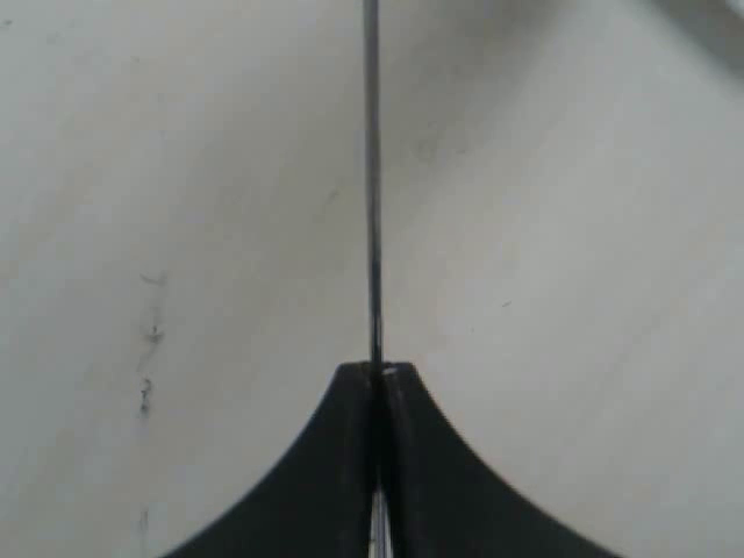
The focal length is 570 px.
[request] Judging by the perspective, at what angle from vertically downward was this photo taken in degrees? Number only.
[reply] 8
